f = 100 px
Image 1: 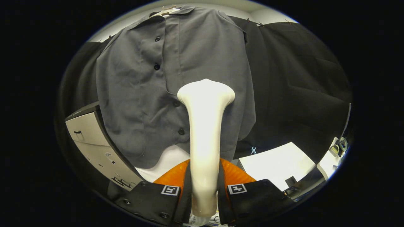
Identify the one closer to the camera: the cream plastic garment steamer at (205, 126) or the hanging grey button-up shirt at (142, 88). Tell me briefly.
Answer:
Going with the cream plastic garment steamer.
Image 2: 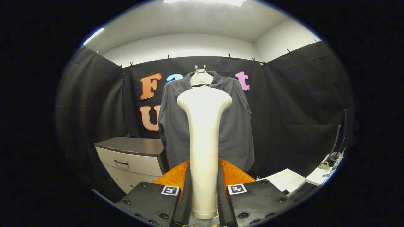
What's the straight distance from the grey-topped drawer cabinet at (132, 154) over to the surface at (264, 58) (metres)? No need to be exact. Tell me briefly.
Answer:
About 2.23m apart.
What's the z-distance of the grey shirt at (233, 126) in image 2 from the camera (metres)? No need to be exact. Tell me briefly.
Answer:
Estimated at 0.46m.
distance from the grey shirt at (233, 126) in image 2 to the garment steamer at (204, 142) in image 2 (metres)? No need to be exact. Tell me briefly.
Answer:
Best guess: 0.37m.
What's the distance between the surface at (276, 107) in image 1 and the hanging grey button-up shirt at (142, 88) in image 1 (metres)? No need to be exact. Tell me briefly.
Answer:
Around 1.10m.
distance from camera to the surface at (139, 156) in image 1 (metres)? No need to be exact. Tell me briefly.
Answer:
0.22m or so.
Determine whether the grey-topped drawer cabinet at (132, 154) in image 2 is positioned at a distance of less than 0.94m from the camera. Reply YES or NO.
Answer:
YES
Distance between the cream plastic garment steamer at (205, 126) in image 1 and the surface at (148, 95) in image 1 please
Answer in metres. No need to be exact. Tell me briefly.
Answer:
The distance is about 0.17m.
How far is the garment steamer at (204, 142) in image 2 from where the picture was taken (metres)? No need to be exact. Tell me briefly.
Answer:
The depth is 0.12m.
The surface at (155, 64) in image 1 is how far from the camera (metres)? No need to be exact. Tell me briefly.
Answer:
The surface at (155, 64) in image 1 sits about 0.19m away.
